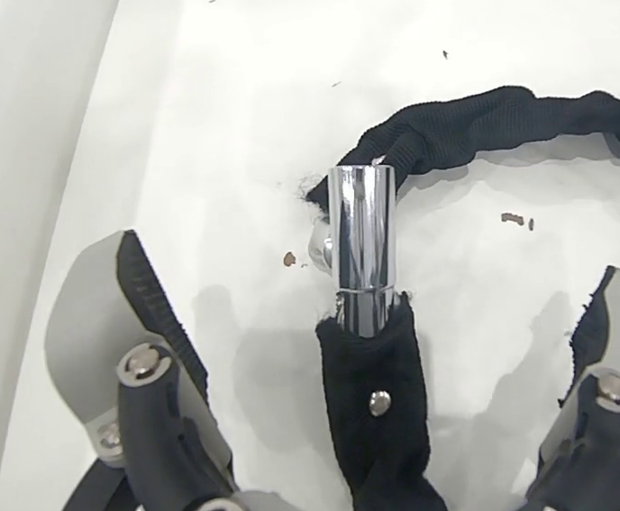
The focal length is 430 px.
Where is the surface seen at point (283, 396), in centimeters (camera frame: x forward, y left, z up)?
(14.6, 0.9, -4.7)

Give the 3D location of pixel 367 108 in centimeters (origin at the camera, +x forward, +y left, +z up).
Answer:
(17.2, -2.3, 5.9)

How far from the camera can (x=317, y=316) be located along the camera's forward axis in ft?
0.497

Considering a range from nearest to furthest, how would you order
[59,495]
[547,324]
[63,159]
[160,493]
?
[160,493] < [547,324] < [59,495] < [63,159]

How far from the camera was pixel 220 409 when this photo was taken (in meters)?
0.150

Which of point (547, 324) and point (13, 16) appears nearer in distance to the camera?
point (547, 324)

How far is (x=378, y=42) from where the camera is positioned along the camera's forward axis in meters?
0.180

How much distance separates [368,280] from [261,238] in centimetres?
5.9

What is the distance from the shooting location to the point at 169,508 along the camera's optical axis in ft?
0.229

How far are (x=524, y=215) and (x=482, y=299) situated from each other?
0.035 metres

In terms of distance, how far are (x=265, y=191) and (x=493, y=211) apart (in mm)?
86

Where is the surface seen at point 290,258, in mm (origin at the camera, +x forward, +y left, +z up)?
(160, 7, -1)

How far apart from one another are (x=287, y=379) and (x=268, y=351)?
1.2 cm

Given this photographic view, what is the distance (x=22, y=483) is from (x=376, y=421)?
0.127 meters

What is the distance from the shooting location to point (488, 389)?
0.132 m

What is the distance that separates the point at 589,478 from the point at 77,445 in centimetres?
15.8

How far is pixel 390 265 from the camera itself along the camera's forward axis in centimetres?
12.0

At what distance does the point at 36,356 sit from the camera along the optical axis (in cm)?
17.2

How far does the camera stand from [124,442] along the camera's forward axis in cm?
8.0

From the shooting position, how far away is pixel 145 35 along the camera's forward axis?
20.9cm

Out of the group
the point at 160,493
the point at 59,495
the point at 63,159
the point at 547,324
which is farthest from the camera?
the point at 63,159

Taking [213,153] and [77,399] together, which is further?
[213,153]

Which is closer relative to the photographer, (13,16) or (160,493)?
(160,493)
